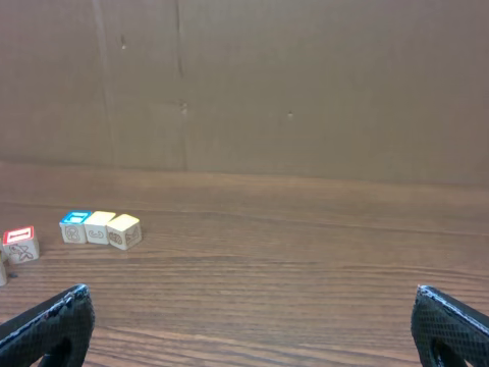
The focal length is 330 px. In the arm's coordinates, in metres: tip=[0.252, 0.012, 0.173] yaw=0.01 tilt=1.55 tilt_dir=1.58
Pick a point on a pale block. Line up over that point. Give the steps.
Pale block: at (96, 222)
Going straight down, the gripper lands: below the image
Offset right in the image ~ -0.193 m
Offset up in the image ~ 0.281 m
Image right, in the arm's axes = (cos(yaw), sin(yaw)) = (cos(0.01), sin(0.01)) = (1.000, 0.010)
Image up, in the arm's axes = (-sin(yaw), cos(yaw)) = (-0.010, 1.000)
Move = offset right * image right + offset up * image up = -0.193 * (1.000, 0.010) + 0.281 * (-0.010, 1.000) = (-0.196, 0.279) m
Target = tip + move = (0.252, 0.012) + (-0.196, 0.279) = (0.056, 0.291) m
Distance to move = sqrt((-0.196)**2 + 0.279**2) = 0.341 m
Lined up before the move (within 0.02 m)? 0.341 >= 0.02, so no
